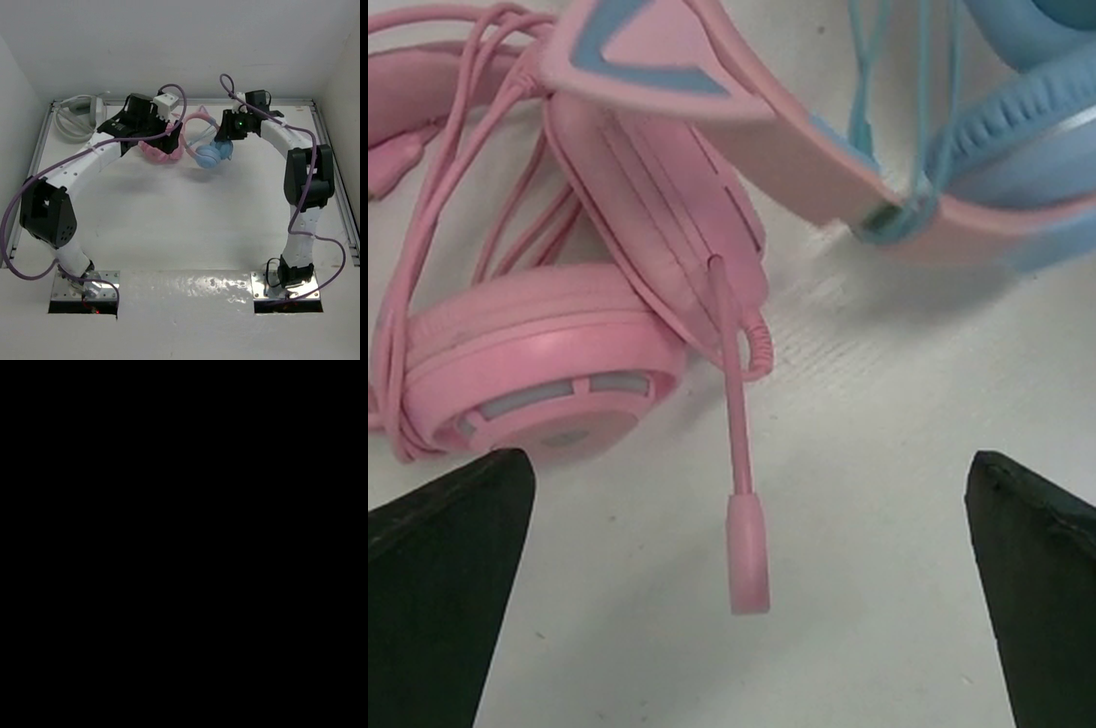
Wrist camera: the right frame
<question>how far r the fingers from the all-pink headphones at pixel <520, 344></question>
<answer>The distance from the fingertips to the all-pink headphones at pixel <520, 344> is 4.5 in.</answer>
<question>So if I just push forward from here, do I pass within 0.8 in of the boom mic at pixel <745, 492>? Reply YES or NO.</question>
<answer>NO</answer>
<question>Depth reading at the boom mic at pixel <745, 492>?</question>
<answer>In this image, the depth of the boom mic at pixel <745, 492> is roughly 7.9 in.</answer>
